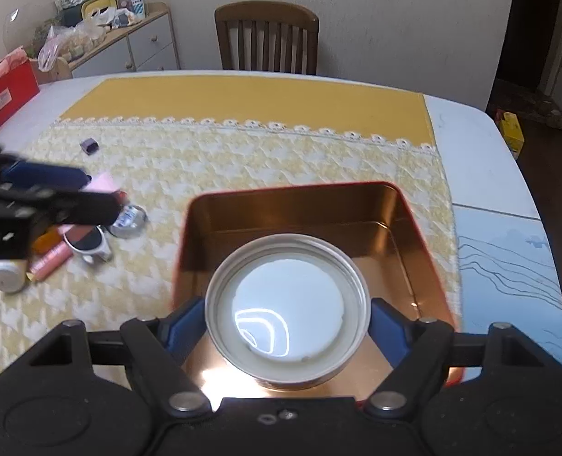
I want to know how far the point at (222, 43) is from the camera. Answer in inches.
46.1
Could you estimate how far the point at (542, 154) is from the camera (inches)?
64.5
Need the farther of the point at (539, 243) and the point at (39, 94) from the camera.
point at (39, 94)
